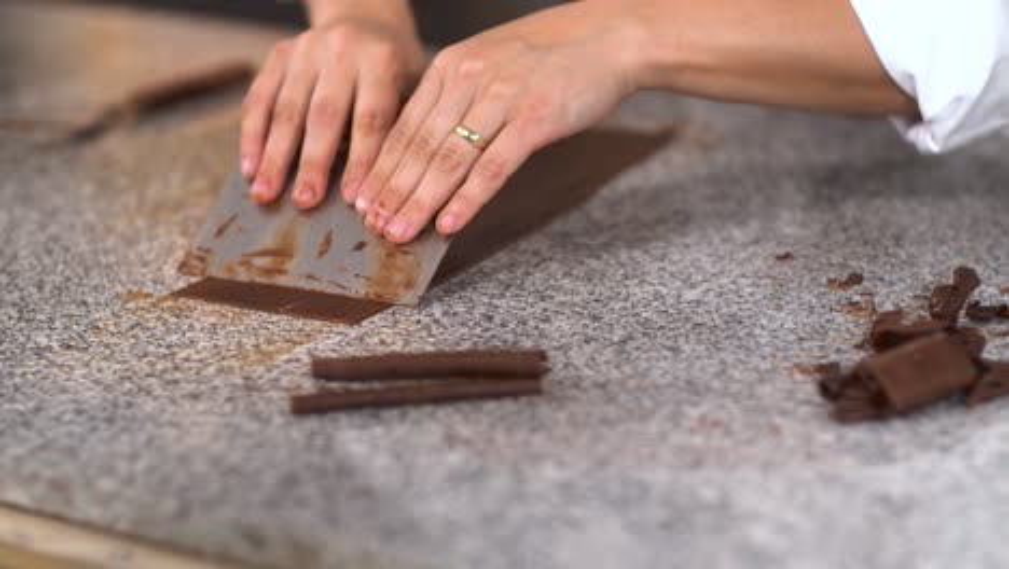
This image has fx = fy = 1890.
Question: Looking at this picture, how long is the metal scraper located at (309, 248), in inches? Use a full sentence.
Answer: At its longest, the metal scraper located at (309, 248) measures roughly 4.5 in.

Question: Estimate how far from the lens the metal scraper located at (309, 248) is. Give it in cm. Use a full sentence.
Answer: The depth of the metal scraper located at (309, 248) is 91.0 cm.

